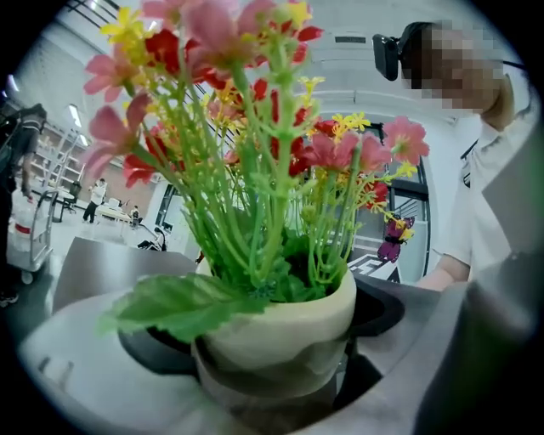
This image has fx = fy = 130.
The spot at column 184, row 243 is at a depth of 9.0 ft.
The spot at column 182, row 241 is at a depth of 9.1 ft.
A straight line from the spot at column 182, row 241 to the spot at column 184, row 243 would be 0.3 ft long.
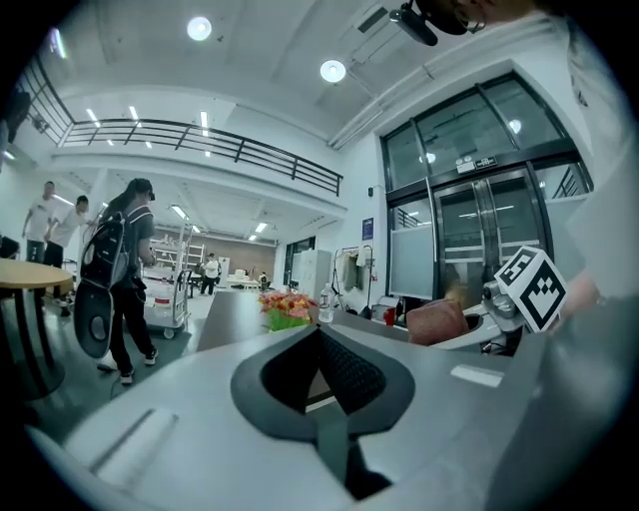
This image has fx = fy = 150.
The spot at column 412, row 228 is at a depth of 8.5 ft.
The spot at column 386, row 177 is at a depth of 10.4 ft.
A straight line from the spot at column 332, row 161 to the spot at column 350, row 126 would be 3.6 ft long.
